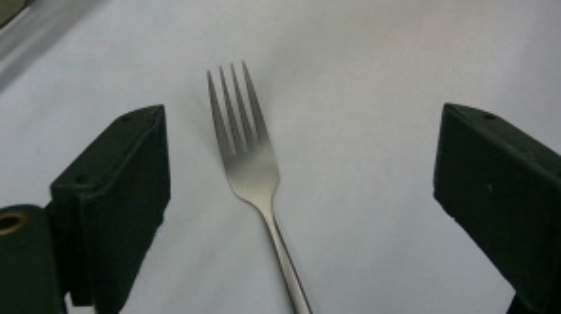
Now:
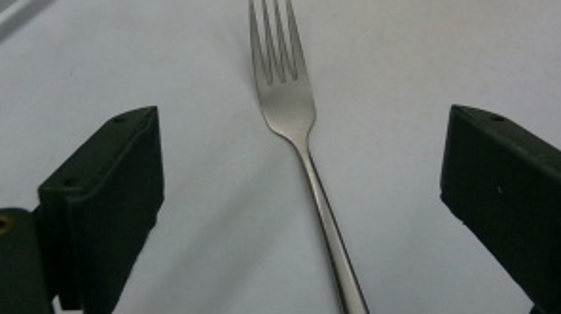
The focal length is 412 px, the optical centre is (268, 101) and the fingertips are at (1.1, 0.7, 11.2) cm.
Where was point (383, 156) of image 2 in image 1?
[345, 213]
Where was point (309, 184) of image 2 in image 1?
[274, 247]
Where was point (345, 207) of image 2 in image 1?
[310, 267]
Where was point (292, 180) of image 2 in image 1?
[258, 245]
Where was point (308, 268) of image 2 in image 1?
out of view
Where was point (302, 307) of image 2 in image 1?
out of view
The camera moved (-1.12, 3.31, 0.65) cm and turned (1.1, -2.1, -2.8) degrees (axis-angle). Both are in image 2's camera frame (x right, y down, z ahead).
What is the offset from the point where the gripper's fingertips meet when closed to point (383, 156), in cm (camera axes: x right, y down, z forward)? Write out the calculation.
In image 1: (345, 213)
Lens distortion: small
Corrected for the turn = (345, 213) rotated by (-1.1, 2.1, 2.8) degrees = (355, 226)
Shift in y = 226 - 156 = 70 px
Pixels from centre = 226 - 101 = 125 px
Depth = (focal length * move down - pixels from centre * move ahead) / shift = (412 * 3.31 - 125 * 0.65) / 70 = (1363.72 - 81.25) / 70 = 1282.47 / 70 = 18.3 cm
Right of the camera = (x - centre x) * depth / focal length = (383 - 268) * 18.3 / 412 = 5.1 cm
Down from the camera = (y - centre y) * depth / focal length = (156 - 101) * 18.3 / 412 = 2.4 cm
Offset = (right, down, depth) - fingertips = (5.1, 2.4, 18.3) - (1.1, 0.7, 11.2) = (4.0, 1.7, 7.1) cm
Would the fingertips close on that exact spot? no
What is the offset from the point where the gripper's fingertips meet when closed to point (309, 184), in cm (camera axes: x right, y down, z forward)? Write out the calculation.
In image 1: (274, 247)
Lens distortion: small
Corrected for the turn = (274, 247) rotated by (-1.1, 2.1, 2.8) degrees = (282, 257)
Shift in y = 257 - 184 = 73 px
Pixels from centre = 257 - 101 = 156 px
Depth = (focal length * move down - pixels from centre * move ahead) / shift = (412 * 3.31 - 156 * 0.65) / 73 = (1363.72 - 101.4) / 73 = 1262.32 / 73 = 17.3 cm
Right of the camera = (x - centre x) * depth / focal length = (309 - 268) * 17.3 / 412 = 1.7 cm
Down from the camera = (y - centre y) * depth / focal length = (184 - 101) * 17.3 / 412 = 3.5 cm
Offset = (right, down, depth) - fingertips = (1.7, 3.5, 17.3) - (1.1, 0.7, 11.2) = (0.6, 2.8, 6.1) cm
Would the fingertips close on that exact spot? no
